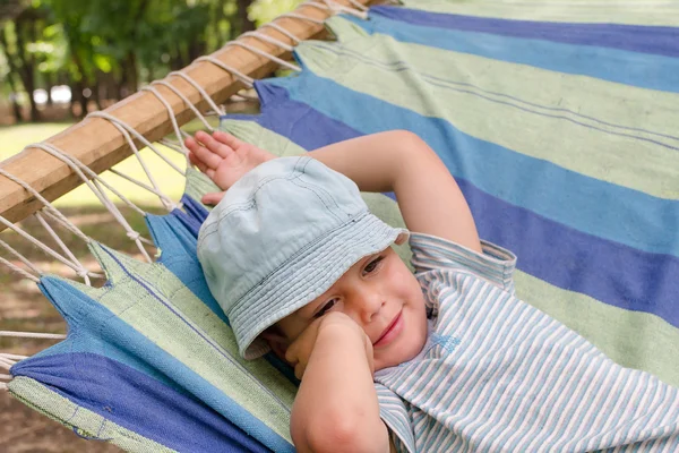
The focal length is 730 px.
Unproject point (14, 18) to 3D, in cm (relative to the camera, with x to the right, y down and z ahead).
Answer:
(-498, -318, 1117)

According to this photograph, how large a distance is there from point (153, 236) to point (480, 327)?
0.59 metres

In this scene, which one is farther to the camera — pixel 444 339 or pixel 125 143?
pixel 125 143

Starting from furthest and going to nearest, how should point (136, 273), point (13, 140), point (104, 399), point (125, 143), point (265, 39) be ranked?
point (13, 140) > point (265, 39) > point (125, 143) > point (136, 273) > point (104, 399)

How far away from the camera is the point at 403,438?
104 cm

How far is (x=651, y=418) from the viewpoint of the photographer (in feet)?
3.30

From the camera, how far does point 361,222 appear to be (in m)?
1.17

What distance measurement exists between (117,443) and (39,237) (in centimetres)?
403

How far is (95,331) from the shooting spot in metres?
1.10

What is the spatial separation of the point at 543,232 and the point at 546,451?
0.55 meters

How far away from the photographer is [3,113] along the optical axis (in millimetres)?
14133

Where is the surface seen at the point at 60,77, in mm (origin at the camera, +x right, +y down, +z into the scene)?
(-5659, -3019, 14805)

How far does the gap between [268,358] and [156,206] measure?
4.14 metres

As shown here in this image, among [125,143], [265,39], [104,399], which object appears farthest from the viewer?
[265,39]

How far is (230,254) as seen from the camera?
3.69 ft

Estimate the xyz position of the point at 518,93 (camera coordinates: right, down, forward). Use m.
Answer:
(0.44, -0.32, 1.77)

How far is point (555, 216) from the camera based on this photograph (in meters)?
1.50

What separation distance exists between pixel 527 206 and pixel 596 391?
534mm

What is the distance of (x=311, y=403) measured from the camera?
96cm

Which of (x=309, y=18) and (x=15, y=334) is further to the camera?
(x=309, y=18)

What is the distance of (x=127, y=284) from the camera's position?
1.19 metres

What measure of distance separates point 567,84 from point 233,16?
377 inches

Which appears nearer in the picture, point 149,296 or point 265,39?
point 149,296
